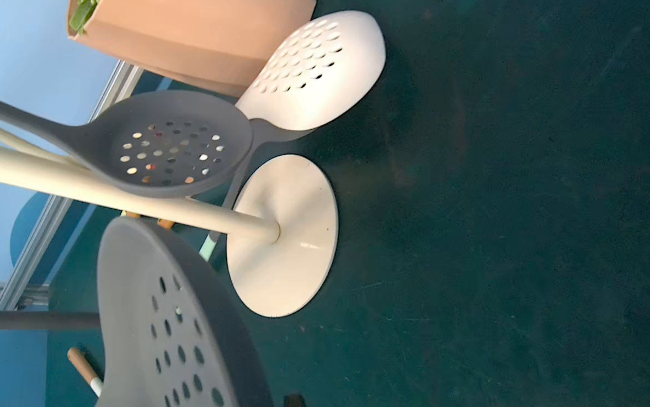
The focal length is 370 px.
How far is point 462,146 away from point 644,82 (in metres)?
0.084

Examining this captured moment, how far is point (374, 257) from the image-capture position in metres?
0.282

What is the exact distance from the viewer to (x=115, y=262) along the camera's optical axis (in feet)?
0.433

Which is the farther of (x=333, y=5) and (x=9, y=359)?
(x=9, y=359)

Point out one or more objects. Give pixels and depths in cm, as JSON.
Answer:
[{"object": "grey skimmer", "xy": [176, 147], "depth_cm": 22.3}]

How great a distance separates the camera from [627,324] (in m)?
0.199

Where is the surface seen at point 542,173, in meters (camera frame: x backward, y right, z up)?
(-0.233, 0.116, 0.015)

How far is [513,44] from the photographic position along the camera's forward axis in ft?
0.848

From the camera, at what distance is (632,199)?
0.683ft

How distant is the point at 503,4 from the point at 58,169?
11.50 inches

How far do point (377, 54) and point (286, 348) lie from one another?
0.227m

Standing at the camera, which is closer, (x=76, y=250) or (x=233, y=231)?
(x=233, y=231)

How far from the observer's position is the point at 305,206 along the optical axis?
1.068ft

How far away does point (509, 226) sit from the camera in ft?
0.773

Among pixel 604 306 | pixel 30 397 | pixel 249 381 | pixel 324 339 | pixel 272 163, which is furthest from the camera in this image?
pixel 30 397

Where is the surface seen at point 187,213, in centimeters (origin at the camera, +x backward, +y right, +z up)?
(-26.2, -10.3, -0.6)

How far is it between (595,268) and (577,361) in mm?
43

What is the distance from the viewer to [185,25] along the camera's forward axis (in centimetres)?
29.0
